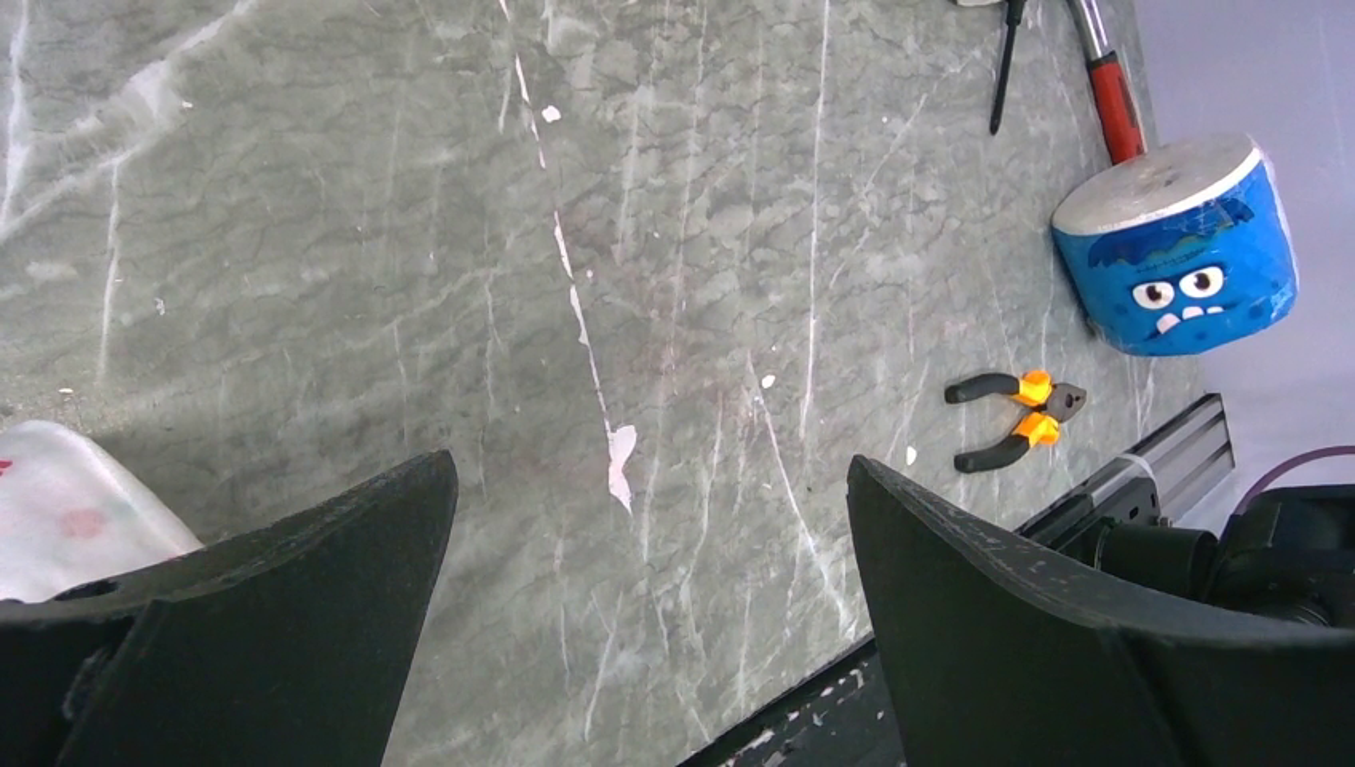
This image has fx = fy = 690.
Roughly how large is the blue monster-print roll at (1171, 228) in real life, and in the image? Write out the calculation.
Real size ≈ 13.7 cm
Edge pixels: (1145, 155), (1213, 347)
Size in the image = √((1213 − 1145)² + (347 − 155)²) = 204 px
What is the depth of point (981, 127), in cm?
43.0
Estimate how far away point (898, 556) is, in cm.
11.6
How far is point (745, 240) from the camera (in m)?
0.31
